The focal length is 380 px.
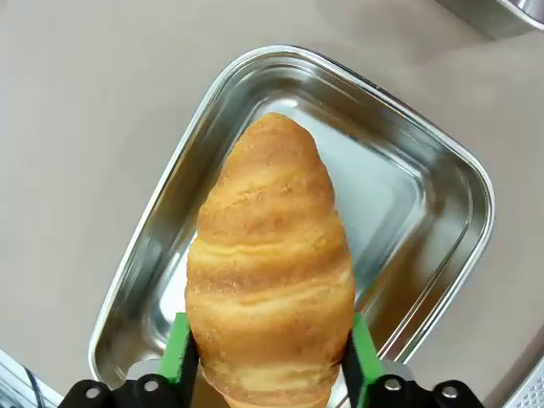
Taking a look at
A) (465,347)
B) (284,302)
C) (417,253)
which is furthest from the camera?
(465,347)

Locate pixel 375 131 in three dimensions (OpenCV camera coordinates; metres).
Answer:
(0.050, -0.035, 0.177)

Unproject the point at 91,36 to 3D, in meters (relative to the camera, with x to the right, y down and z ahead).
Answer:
(-0.103, -0.097, 0.186)

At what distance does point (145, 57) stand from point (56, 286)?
15.6 centimetres

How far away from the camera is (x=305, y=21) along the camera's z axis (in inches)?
7.02

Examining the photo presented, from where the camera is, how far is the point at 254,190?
4.44 inches

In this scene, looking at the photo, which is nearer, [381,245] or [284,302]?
[284,302]

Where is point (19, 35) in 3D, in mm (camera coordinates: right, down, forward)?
(-162, -109, 188)

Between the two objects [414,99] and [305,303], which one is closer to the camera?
[305,303]

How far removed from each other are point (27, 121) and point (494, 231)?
28.7 centimetres

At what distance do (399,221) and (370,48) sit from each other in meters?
0.091

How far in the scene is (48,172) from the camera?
20.4 cm

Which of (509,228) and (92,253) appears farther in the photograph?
(92,253)

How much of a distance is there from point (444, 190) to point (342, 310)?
9.2 centimetres

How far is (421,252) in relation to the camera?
0.177m

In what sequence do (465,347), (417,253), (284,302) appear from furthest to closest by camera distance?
(465,347) > (417,253) > (284,302)

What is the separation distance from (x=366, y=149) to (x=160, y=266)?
4.83 inches

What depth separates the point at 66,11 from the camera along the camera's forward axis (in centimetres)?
18.4

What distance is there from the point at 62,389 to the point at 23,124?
196 mm

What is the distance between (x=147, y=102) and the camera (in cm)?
19.2

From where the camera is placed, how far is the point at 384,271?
0.194m

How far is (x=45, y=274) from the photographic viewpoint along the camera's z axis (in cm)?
21.7

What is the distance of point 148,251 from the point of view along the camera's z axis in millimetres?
163
